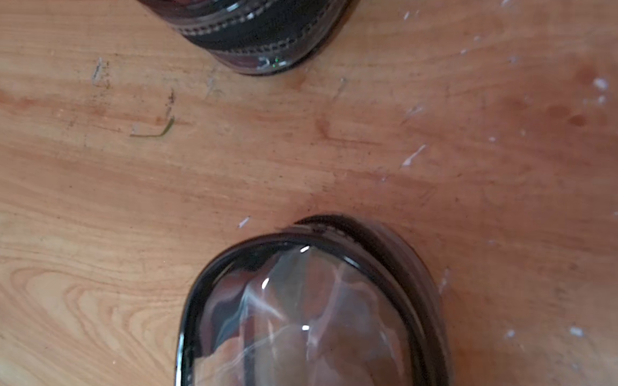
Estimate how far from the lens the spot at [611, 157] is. About 9cm.
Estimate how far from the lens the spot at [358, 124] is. About 12cm.
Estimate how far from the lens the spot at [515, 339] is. About 9cm.
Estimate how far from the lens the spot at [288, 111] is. About 13cm.
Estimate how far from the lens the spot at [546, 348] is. About 9cm.
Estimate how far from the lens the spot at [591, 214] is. About 9cm.
